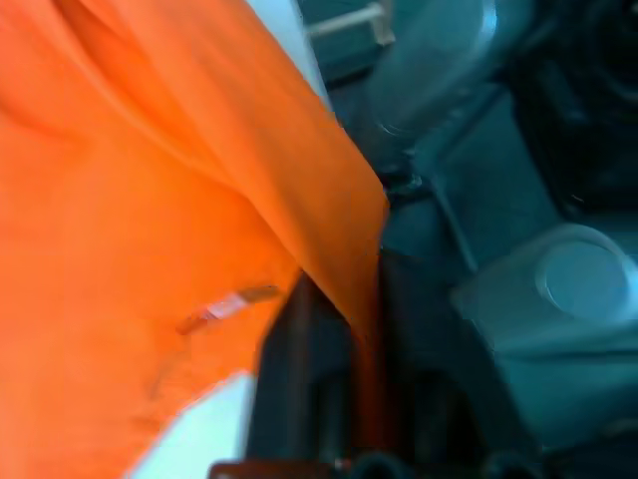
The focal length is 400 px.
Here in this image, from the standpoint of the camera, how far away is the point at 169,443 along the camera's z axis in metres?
0.170

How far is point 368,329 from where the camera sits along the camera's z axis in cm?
6.6

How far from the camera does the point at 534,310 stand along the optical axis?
312mm

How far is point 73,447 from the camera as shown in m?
0.167

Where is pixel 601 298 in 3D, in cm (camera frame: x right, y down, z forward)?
(19.4, 4.1, 26.7)

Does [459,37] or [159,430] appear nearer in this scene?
[159,430]

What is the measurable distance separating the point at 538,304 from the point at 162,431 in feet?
0.913

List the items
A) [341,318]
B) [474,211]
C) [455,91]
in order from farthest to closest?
[474,211]
[455,91]
[341,318]

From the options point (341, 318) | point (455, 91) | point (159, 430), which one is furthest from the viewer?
point (455, 91)

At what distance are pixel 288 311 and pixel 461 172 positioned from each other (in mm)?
924

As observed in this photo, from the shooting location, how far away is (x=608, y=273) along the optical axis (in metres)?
0.264

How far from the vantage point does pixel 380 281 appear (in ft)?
0.226

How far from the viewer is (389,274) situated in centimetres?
6.7

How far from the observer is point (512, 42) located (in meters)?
0.315

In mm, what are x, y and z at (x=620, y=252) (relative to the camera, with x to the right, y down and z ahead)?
(204, 10, 262)

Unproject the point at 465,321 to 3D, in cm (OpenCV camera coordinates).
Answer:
(2.4, 1.4, 6.5)

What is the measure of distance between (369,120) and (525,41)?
0.757 ft

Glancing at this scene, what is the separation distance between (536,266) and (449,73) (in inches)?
7.53

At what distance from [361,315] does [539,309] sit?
295mm

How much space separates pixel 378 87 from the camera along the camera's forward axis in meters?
0.472

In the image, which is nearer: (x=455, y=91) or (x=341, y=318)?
(x=341, y=318)

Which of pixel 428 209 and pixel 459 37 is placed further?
pixel 428 209

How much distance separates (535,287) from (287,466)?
11.87 inches
